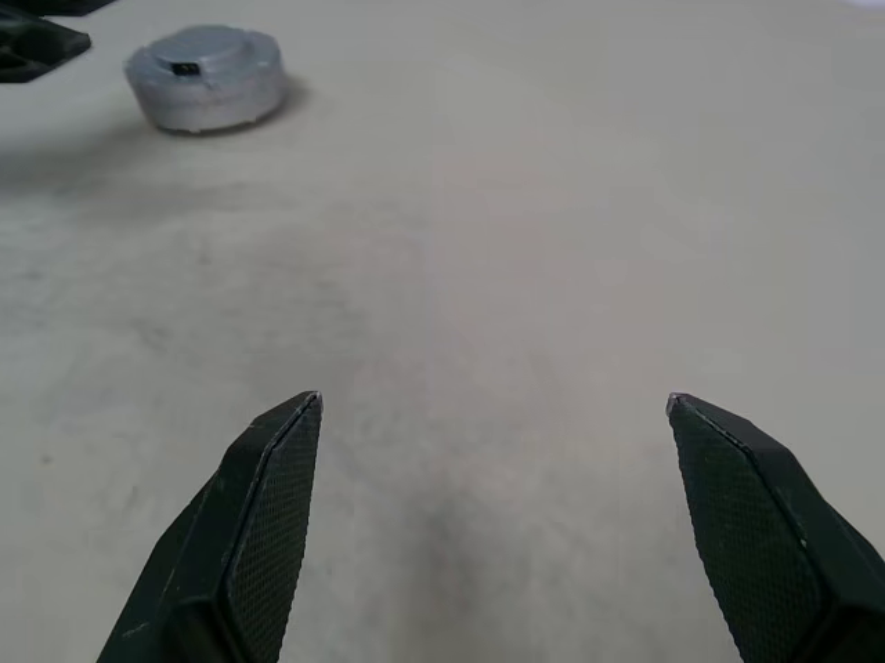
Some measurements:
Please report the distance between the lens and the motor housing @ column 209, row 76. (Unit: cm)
29.9 cm
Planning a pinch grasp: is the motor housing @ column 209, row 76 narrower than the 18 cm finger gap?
yes
